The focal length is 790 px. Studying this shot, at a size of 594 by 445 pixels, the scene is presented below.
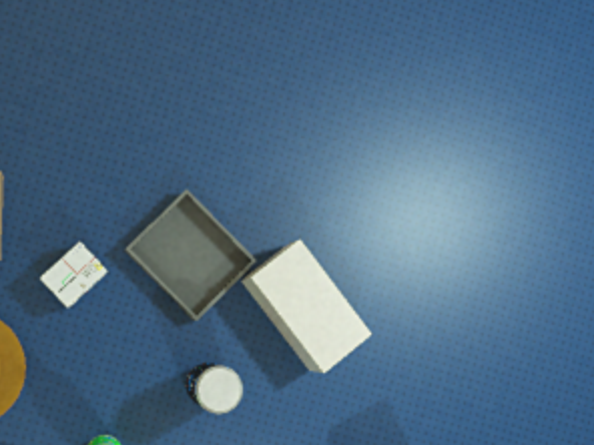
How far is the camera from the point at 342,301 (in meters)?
1.17

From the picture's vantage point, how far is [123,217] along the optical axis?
1.18 metres

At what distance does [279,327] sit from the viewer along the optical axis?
1201mm

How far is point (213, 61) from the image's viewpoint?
4.112ft

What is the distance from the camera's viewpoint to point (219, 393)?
1063mm

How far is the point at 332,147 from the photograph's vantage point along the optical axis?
1.28 m
